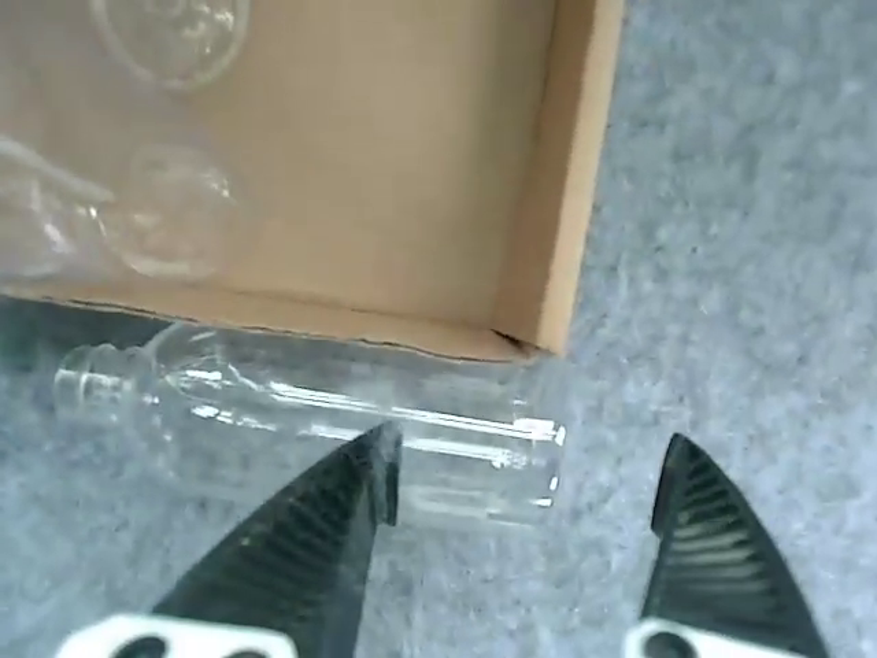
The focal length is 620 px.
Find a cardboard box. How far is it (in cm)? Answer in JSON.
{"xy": [413, 143], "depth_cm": 15.8}
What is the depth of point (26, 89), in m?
0.157
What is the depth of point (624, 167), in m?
0.159
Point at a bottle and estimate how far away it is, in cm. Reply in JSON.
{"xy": [233, 410], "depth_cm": 16.3}
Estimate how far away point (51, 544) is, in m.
0.165
